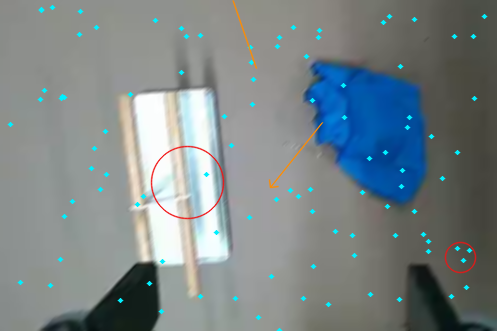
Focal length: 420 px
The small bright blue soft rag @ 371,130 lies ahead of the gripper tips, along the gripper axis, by 399 mm.
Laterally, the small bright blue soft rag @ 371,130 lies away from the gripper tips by 84 mm right.
